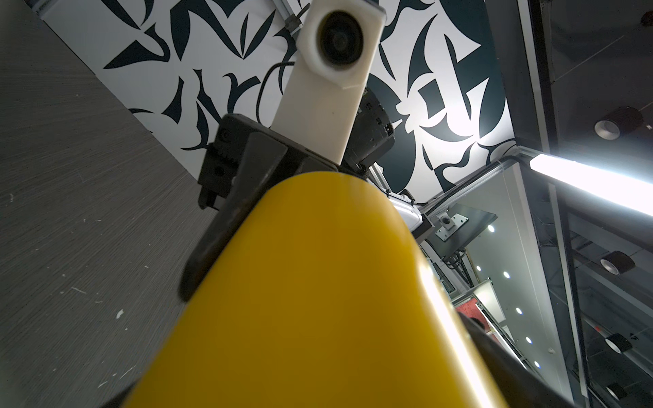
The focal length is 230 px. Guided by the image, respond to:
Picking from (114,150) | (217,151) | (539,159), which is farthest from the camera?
(539,159)

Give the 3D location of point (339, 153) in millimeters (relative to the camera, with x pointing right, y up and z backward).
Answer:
(4, 24, -134)

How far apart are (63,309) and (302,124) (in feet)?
1.278

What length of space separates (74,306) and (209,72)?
556 millimetres

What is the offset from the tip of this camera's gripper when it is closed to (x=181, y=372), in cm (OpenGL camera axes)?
(-3.5, 1.2, 4.3)

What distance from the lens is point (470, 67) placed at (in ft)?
2.215

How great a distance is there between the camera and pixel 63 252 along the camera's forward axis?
0.309 m

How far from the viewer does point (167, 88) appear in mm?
624

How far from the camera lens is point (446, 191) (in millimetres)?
829

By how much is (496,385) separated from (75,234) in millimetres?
501

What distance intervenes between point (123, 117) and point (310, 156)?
25.97 inches

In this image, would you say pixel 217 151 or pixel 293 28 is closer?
pixel 217 151

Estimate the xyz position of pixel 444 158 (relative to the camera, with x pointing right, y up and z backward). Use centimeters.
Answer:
(37.9, 12.0, -77.9)

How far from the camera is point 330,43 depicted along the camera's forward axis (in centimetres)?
10.2

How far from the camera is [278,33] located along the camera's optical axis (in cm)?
60.2

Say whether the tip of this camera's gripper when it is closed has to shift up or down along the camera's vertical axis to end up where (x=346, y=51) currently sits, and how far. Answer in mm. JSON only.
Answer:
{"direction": "up", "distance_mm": 111}

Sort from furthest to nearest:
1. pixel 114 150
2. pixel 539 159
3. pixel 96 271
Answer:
pixel 539 159, pixel 114 150, pixel 96 271

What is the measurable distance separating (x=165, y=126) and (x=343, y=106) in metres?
0.744

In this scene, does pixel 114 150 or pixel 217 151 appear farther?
pixel 114 150

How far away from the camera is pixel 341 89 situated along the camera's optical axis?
117mm

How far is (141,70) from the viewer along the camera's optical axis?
23.65 inches

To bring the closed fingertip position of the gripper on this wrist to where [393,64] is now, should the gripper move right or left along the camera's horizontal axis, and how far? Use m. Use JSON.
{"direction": "right", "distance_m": 0.173}

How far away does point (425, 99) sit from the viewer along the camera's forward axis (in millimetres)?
698

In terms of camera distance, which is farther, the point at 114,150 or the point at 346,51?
the point at 114,150

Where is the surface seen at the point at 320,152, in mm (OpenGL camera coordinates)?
(-7, 24, -134)

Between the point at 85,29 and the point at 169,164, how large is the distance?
1.151 ft

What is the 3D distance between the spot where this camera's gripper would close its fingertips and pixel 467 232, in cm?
78.4
